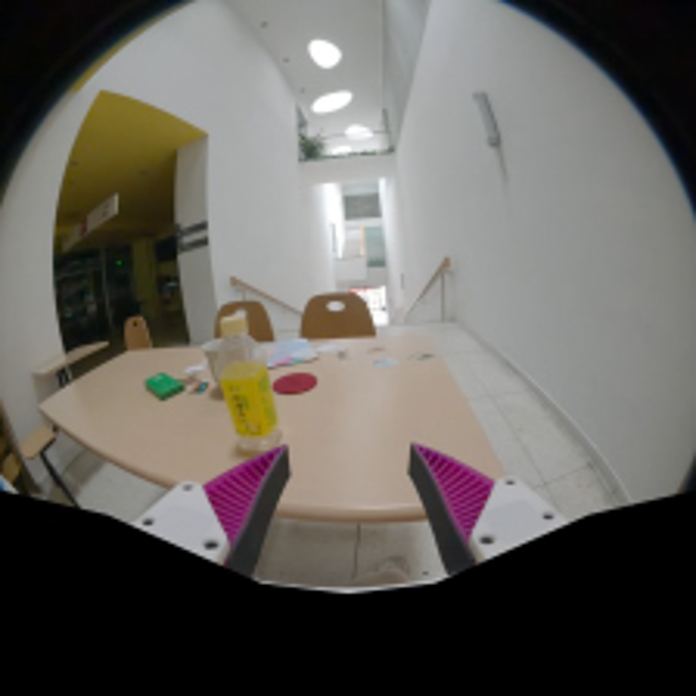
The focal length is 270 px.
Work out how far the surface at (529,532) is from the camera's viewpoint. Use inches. 2.2 in or so.
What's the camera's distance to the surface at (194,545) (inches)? It's roughly 2.1 in from the lens.
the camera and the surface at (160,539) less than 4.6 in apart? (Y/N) Y
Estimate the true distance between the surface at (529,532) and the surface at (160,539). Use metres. Somewhere around 0.117 m.
